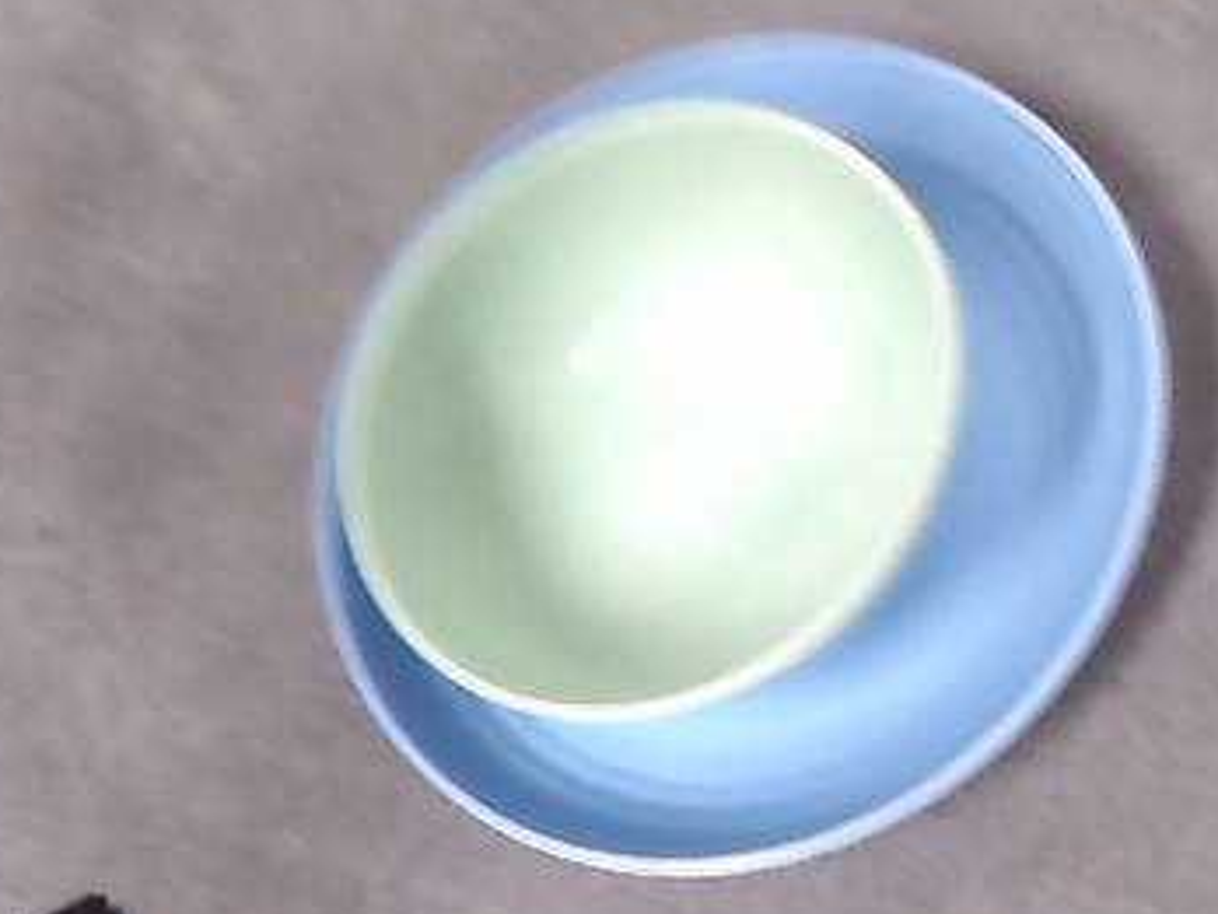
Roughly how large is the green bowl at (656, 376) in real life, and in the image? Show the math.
Physical size ≈ 13.3 cm
Edge pixels: (649, 106), (649, 712)
Apparent size = 712 − 106 = 606 px
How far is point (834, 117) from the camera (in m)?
0.385
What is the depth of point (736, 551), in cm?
37.1
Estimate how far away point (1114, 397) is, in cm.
33.9
